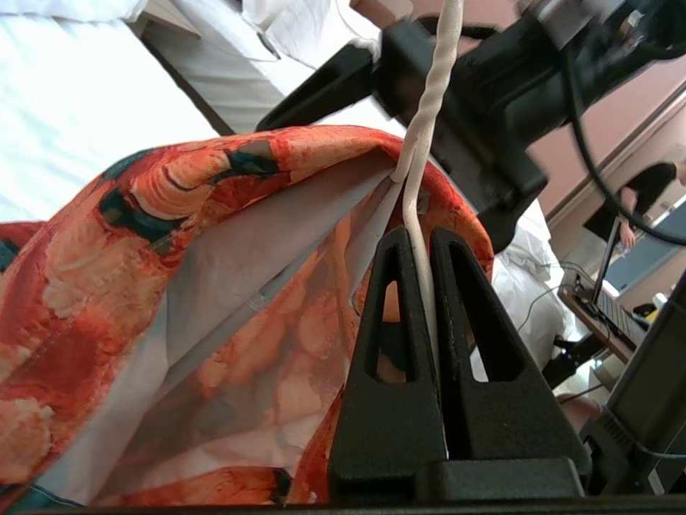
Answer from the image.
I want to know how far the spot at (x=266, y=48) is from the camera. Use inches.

65.0 inches

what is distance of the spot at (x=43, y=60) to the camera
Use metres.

0.767 metres

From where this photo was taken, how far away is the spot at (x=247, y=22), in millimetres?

1693 millimetres

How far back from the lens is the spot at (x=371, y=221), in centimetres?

13.5 centimetres

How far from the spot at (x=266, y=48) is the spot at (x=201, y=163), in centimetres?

169.4 centimetres

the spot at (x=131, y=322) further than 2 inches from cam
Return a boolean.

true

